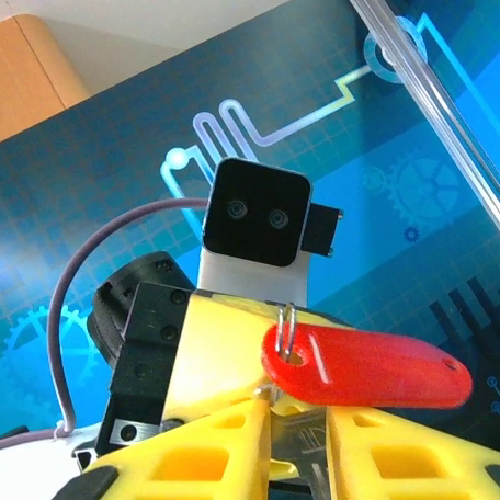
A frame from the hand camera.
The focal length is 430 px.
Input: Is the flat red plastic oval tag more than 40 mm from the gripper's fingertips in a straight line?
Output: no
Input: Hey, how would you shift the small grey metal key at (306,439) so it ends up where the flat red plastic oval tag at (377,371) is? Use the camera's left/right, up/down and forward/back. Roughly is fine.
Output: right 14 mm, up 21 mm, back 16 mm
